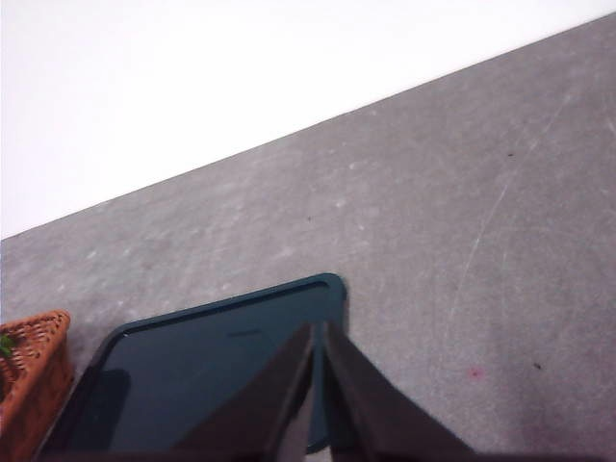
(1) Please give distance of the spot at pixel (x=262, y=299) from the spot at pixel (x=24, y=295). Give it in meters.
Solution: ~0.451 m
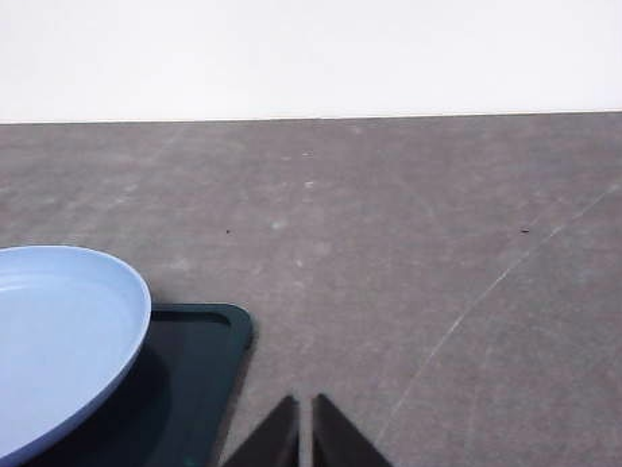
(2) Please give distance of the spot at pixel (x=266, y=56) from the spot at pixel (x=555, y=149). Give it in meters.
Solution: ~0.325 m
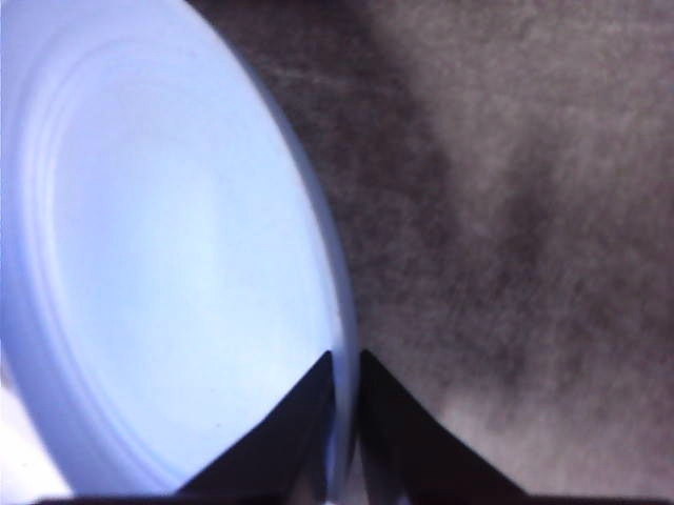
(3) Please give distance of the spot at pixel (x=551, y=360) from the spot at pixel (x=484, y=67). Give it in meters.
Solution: ~0.065 m
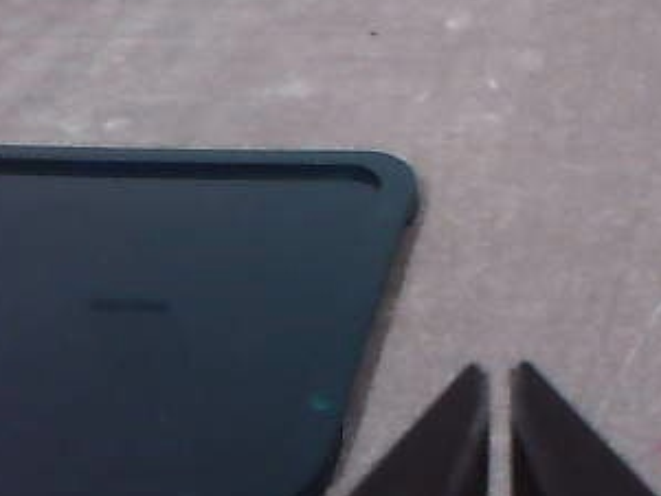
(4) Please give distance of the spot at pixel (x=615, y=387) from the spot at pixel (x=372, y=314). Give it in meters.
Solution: ~0.076 m
